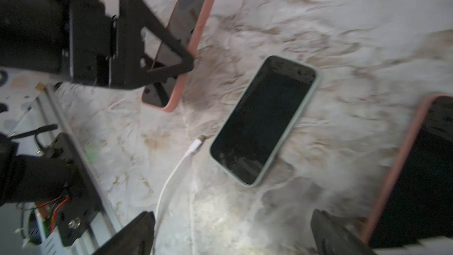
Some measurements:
According to the camera on the gripper, do we move up or down to point at the pink-cased phone seen at (x=198, y=29)?
[1] down
[2] up
Answer:
2
Along the line the hand is pointing, how far ahead of the fingertips does the pink-cased phone seen at (x=198, y=29) lie?
[1] 104 millimeters
[2] 209 millimeters
[3] 147 millimeters
[4] 296 millimeters
Answer:
3
What direction, left or right, puts the gripper in line with the pink-cased phone seen at (x=198, y=29)?
[1] left
[2] right
Answer:
1
